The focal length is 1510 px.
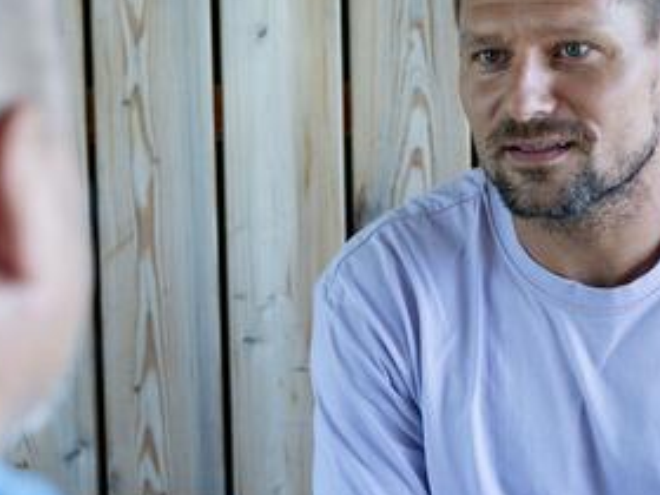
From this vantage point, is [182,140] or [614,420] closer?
[614,420]

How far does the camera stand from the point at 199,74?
232 centimetres

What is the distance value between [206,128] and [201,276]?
23 centimetres

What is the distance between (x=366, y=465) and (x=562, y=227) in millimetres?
381

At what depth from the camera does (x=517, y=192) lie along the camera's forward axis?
190 cm

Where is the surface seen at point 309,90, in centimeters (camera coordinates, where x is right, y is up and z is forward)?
(-3, 24, 234)

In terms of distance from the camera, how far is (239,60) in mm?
2328

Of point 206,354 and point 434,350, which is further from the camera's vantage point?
point 206,354

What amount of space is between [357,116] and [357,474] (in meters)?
0.69

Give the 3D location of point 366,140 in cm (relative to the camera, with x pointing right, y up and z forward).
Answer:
(6, 17, 236)

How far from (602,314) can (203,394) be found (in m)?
0.75

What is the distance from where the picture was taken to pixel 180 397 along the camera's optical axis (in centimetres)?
237

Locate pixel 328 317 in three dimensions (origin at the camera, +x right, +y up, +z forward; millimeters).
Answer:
(-2, -90, 1947)

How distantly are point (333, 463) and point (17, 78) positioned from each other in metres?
1.30

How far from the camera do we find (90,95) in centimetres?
232

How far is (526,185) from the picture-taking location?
1.90 metres

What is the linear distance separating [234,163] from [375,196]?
0.23 meters

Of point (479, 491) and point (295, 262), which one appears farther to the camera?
point (295, 262)

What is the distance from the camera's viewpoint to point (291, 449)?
239 cm

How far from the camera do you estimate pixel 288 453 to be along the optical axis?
7.83 ft

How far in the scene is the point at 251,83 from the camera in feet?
7.65
